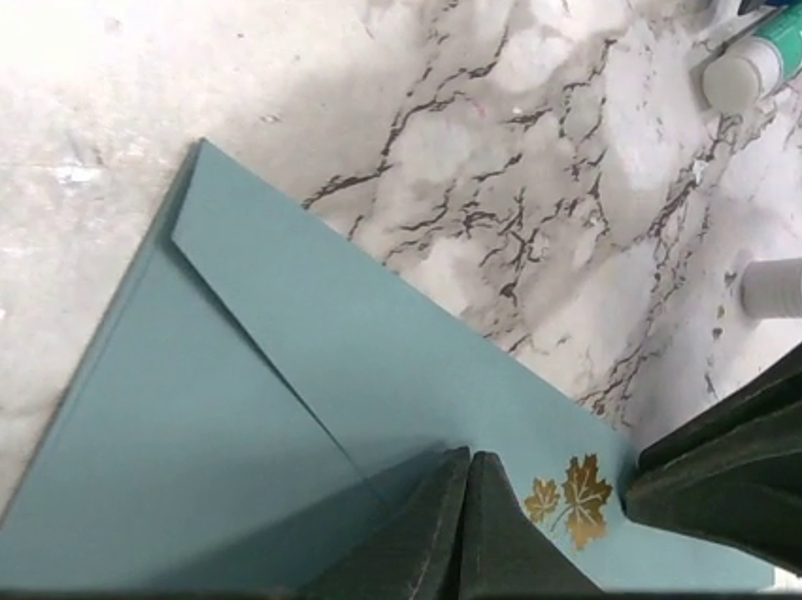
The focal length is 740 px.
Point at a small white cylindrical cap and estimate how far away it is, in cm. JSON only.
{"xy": [780, 289], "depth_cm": 24.1}
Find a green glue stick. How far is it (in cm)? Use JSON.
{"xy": [757, 63], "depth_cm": 21.5}
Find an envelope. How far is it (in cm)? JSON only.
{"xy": [267, 393], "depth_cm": 12.4}
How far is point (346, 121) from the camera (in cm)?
13.5
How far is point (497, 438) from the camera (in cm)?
16.3
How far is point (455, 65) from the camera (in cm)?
15.4
